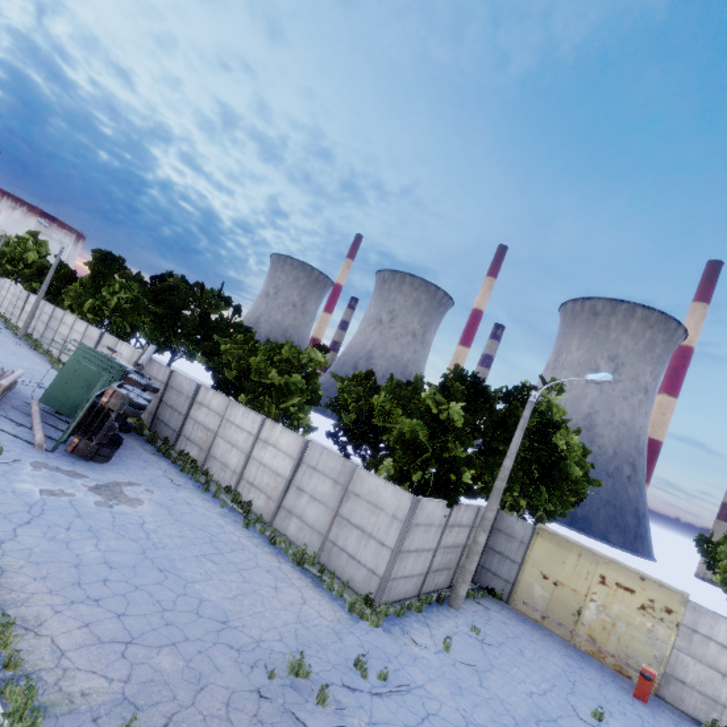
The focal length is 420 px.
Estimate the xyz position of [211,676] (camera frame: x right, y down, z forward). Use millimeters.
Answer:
(-2881, 5960, 7788)

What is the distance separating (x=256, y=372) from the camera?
22250mm

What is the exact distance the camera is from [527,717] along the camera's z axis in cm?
1045

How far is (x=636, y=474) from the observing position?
3000 inches

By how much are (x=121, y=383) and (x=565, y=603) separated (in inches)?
834

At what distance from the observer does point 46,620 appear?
7612mm

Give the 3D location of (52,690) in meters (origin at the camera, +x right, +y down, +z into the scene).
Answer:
(-4.76, 5.03, 6.31)

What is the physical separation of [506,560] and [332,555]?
30.6ft

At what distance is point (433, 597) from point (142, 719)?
1165 cm

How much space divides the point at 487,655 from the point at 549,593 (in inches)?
253

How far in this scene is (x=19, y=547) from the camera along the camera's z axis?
939cm

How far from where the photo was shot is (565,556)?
58.9 feet

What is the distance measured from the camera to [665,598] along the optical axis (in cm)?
1566

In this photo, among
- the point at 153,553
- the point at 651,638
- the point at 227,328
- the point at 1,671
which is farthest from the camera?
the point at 227,328

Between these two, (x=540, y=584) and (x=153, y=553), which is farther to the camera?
(x=540, y=584)

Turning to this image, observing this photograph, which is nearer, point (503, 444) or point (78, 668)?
point (78, 668)

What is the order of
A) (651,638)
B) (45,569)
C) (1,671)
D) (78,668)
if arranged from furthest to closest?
(651,638) > (45,569) > (78,668) > (1,671)

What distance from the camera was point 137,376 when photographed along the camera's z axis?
21304 mm

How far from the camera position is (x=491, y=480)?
19.5 m

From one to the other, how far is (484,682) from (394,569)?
3862 mm

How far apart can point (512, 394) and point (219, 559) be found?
14868 millimetres

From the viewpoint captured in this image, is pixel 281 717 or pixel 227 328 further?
pixel 227 328

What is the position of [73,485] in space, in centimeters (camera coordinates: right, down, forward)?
(-928, 395, 1348)
